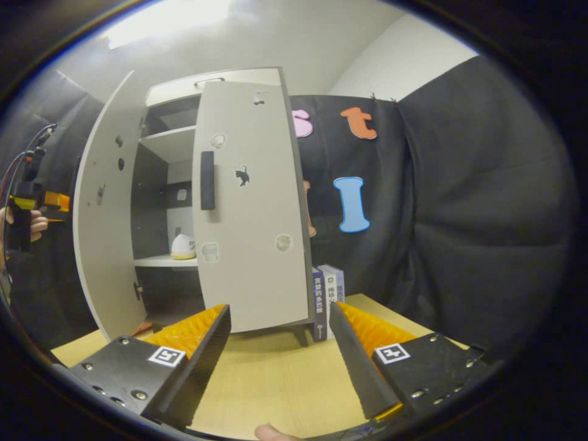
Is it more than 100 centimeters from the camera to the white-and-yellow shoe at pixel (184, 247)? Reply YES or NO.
NO.
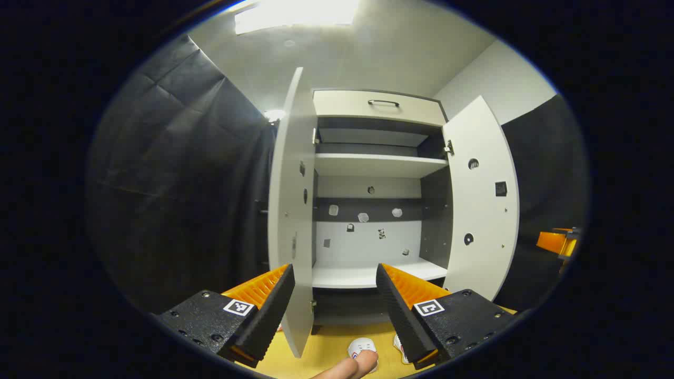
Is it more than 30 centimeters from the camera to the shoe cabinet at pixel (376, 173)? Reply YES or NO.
YES.
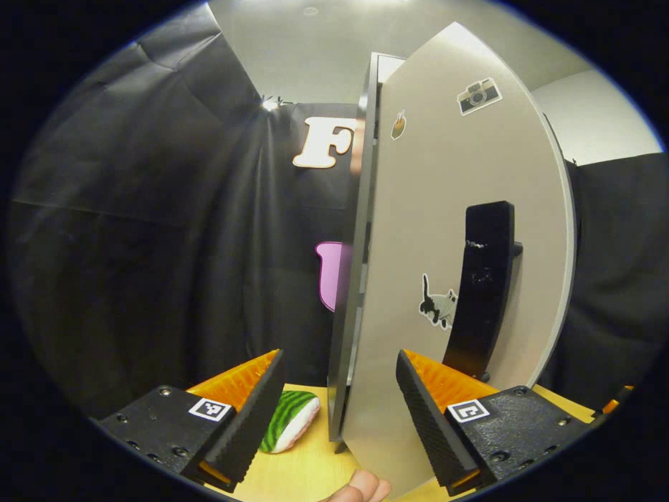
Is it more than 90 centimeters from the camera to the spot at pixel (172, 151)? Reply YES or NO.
NO.
